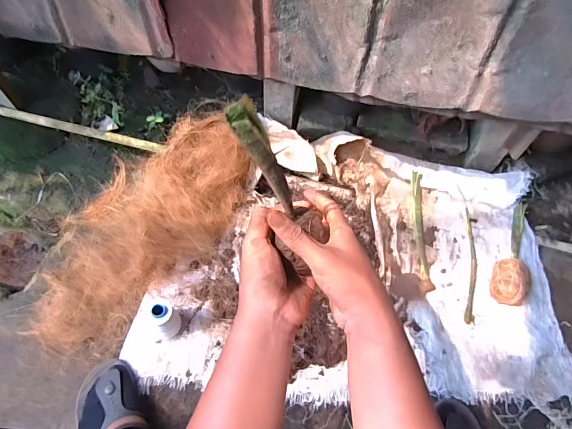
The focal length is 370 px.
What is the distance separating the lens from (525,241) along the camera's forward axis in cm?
82.8

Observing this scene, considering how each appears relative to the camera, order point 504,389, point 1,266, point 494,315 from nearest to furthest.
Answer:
1. point 504,389
2. point 494,315
3. point 1,266

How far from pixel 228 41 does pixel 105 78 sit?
0.484 metres

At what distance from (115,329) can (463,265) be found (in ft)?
2.445

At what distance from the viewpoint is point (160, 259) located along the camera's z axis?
730mm

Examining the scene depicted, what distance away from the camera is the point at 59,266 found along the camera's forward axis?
76.4 cm

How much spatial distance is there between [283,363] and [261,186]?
563 millimetres

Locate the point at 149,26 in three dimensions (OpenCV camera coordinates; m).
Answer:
(-0.259, -0.357, 0.694)

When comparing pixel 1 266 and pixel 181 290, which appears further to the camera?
pixel 1 266

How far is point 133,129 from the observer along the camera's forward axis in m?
0.952

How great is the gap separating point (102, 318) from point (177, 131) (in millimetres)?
407

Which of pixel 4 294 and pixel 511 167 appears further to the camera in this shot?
pixel 511 167

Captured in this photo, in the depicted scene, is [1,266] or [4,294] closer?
[4,294]

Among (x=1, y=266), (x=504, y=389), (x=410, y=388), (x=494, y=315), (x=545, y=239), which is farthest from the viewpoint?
(x=1, y=266)

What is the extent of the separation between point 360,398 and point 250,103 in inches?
10.73

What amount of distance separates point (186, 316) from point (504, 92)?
72.7cm

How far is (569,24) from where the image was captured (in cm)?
55.1

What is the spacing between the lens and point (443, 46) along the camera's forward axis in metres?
0.613

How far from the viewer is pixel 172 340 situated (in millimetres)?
712

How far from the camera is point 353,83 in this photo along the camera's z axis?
26.95 inches

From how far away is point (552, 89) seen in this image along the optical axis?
0.631m

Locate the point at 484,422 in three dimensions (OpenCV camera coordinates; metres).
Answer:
(0.356, 0.374, 0.656)

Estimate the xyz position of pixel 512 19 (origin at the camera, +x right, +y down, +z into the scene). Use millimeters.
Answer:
(346, -298, 558)
